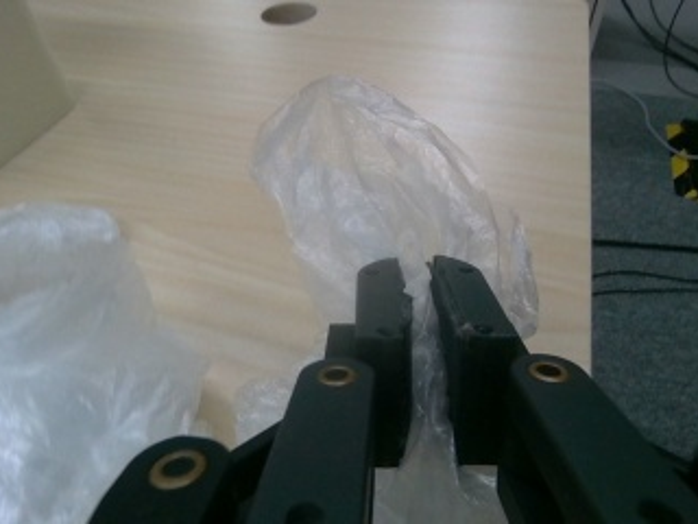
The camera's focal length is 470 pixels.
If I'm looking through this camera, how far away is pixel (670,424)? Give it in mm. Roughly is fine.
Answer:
832
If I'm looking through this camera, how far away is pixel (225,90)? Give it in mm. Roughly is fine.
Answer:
339
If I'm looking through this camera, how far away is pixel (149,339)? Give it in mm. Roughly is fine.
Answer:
203
